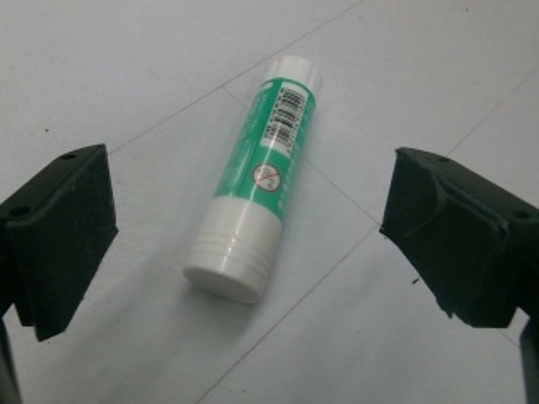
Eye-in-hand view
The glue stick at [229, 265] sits 10.7 centimeters from the camera.
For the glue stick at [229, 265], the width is 2.2 centimeters.
